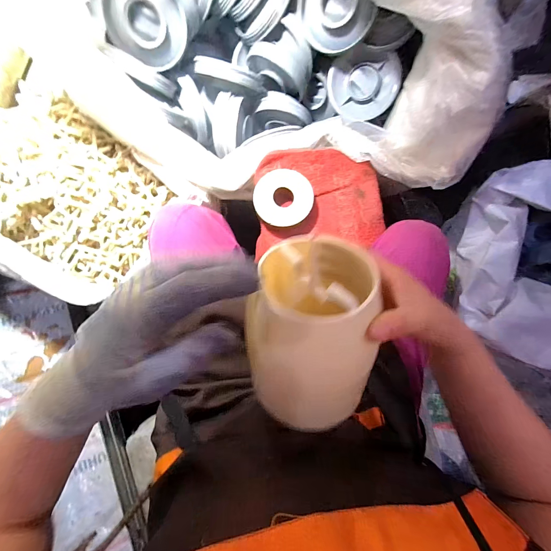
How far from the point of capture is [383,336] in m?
0.209

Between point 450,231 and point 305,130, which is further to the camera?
point 450,231

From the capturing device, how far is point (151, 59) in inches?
19.74

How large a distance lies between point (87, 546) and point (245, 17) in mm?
1090

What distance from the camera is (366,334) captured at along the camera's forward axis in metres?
0.209

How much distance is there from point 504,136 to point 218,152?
95.1 centimetres

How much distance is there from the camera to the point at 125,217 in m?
0.497

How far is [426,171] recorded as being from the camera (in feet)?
1.541

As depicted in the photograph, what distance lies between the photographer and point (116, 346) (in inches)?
6.10

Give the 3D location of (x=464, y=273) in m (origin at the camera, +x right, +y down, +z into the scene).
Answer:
(0.365, -0.005, 0.517)

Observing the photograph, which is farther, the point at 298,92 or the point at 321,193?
the point at 298,92

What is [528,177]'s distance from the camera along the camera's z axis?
436 mm

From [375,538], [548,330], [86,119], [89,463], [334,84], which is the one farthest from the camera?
[89,463]

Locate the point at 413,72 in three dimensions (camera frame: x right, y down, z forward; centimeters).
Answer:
(24.1, -35.5, 46.9)

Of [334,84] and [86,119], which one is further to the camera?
[334,84]

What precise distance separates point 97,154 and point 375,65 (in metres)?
0.562

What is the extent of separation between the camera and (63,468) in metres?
0.238

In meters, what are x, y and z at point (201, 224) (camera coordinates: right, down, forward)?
(-0.113, -0.078, 0.408)

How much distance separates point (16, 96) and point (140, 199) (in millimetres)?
285

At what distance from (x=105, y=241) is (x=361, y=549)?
55.1 centimetres

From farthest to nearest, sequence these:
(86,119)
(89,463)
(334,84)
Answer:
(89,463) > (334,84) > (86,119)

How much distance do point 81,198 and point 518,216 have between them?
766 mm

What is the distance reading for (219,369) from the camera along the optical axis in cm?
39.7
